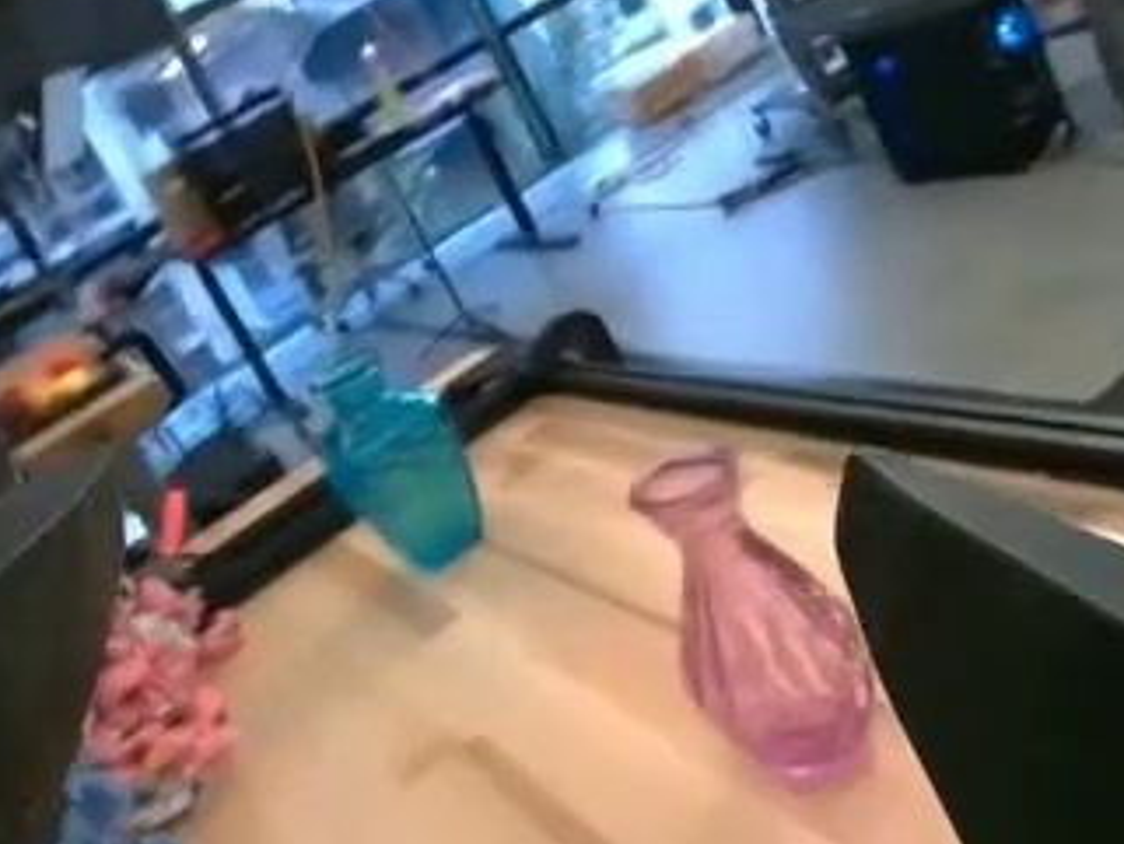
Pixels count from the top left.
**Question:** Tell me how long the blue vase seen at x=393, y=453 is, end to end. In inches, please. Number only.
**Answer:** 5.1

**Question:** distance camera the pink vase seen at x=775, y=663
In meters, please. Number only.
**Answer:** 0.357

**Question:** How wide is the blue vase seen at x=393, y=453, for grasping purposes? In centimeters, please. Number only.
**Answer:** 7.7

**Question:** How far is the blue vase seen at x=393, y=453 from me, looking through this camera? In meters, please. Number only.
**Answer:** 0.632

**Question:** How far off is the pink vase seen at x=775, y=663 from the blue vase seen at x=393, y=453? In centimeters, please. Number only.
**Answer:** 30.3

